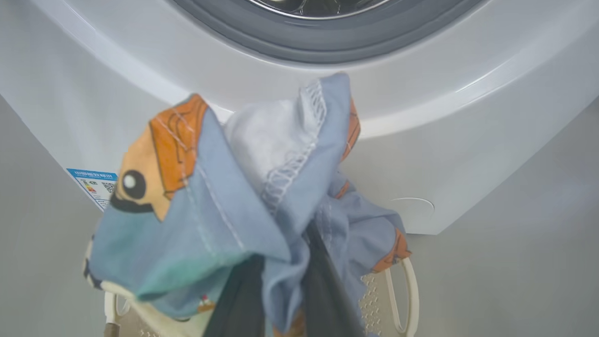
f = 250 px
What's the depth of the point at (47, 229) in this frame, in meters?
About 0.380 meters.

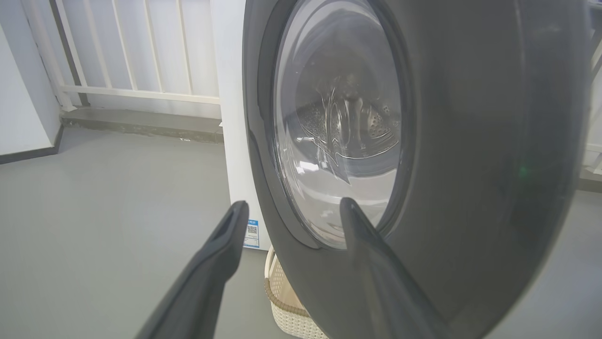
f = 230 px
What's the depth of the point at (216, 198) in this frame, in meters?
About 0.863 meters.

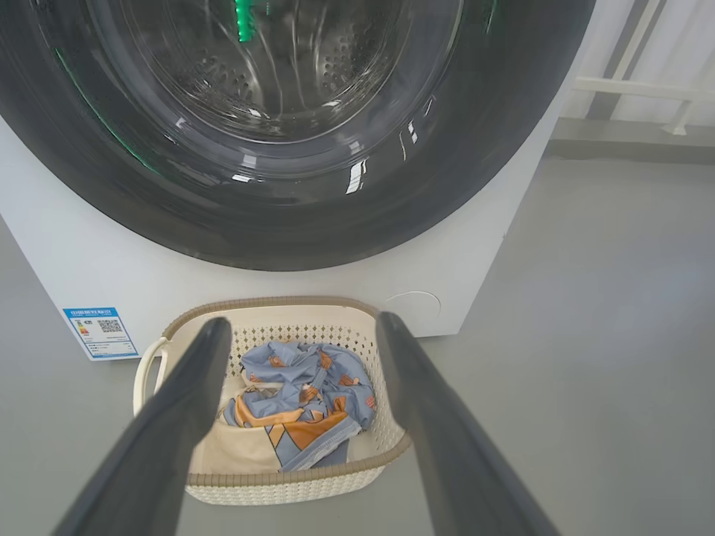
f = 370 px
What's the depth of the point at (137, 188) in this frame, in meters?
About 0.307 meters.

